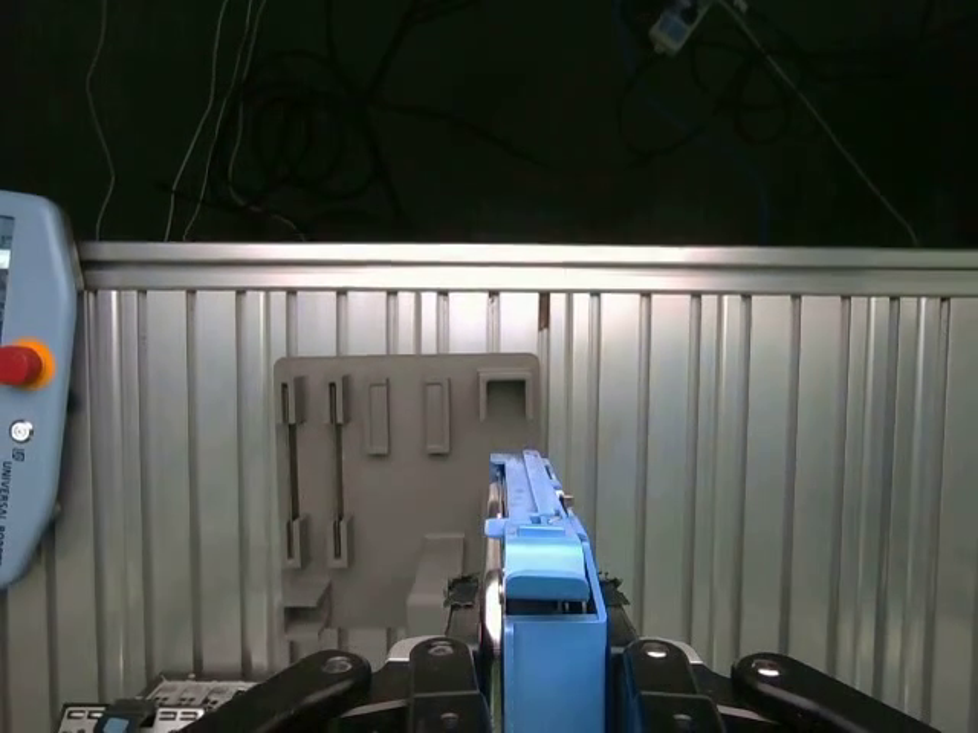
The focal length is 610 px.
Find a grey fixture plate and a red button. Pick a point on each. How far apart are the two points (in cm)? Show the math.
Grey fixture plate: at (405, 475), depth ≈ 47.1 cm
Red button: at (17, 365), depth ≈ 42.1 cm
Offset across the image ≈ 28.0 cm
Depth offset = 47.1 - 42.1 = 5.0 cm
Straight-line distance = √(offset across the image² + depth offset²) = √(28.0² + 5.0²) = 28.4 cm
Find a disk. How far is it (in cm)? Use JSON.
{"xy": [494, 608], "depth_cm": 13.3}
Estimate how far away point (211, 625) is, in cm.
48.7
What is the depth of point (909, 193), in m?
1.277
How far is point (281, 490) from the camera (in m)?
0.465
